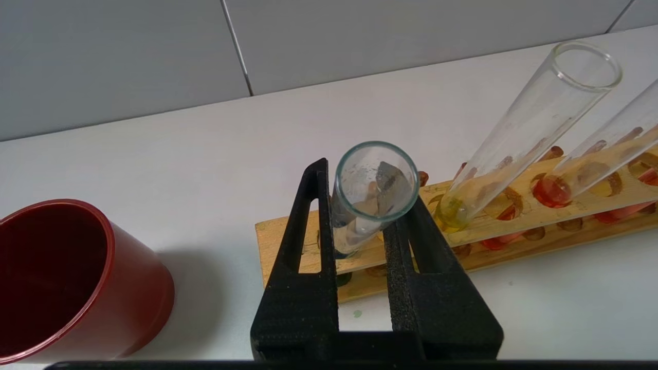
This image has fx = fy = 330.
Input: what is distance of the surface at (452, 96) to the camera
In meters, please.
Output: Approximately 0.327 metres
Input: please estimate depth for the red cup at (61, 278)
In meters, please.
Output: Approximately 0.222 metres
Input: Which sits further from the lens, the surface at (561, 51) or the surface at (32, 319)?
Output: The surface at (32, 319)
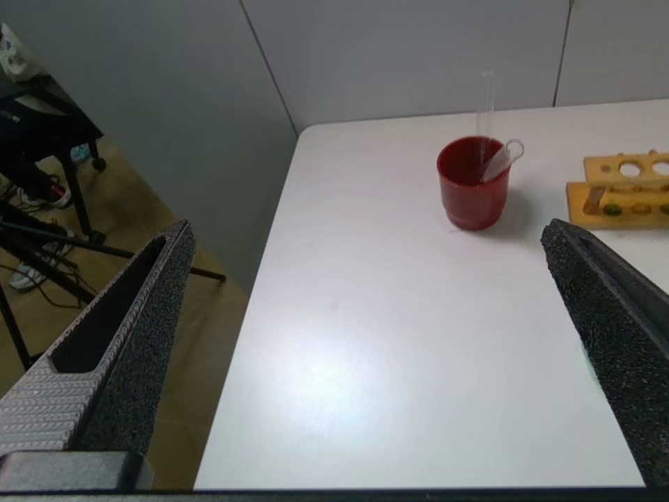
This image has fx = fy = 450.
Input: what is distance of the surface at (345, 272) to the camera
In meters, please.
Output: Approximately 0.580 metres
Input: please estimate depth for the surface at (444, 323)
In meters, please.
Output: Approximately 0.508 metres
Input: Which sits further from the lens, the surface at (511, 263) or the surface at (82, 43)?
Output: The surface at (82, 43)
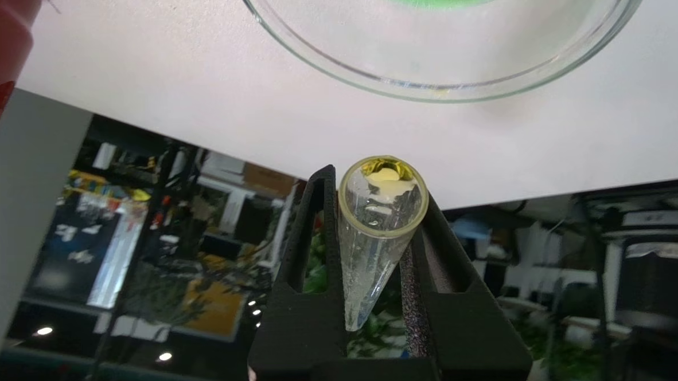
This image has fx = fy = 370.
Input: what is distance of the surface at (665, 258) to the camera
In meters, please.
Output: Approximately 0.267 metres
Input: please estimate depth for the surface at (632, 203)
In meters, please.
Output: Approximately 0.283 metres
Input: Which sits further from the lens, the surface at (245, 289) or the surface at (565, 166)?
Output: The surface at (245, 289)
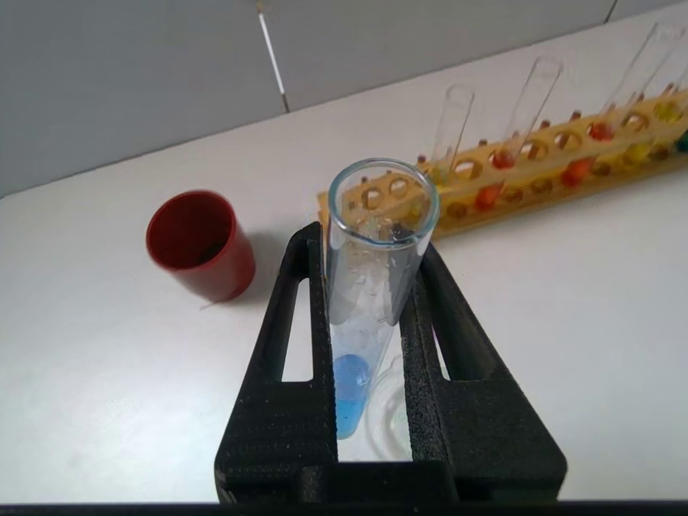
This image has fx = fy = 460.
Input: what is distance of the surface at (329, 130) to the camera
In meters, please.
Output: Approximately 0.552 metres
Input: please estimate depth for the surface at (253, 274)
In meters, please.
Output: Approximately 0.471 metres
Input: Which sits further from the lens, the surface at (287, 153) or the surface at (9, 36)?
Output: The surface at (287, 153)
